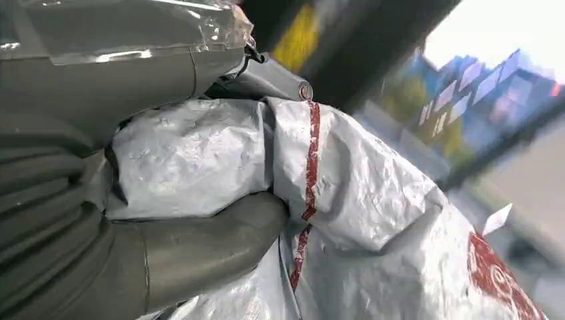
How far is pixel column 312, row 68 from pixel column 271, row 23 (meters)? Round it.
0.05 m

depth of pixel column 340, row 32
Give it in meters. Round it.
0.22 m

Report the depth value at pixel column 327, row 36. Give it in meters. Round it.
0.22 m

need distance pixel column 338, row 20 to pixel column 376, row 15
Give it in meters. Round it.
0.03 m

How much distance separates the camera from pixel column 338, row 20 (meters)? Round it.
0.21 m

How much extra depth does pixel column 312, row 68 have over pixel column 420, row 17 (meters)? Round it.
0.04 m

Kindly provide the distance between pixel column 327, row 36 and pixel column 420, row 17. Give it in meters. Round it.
0.07 m

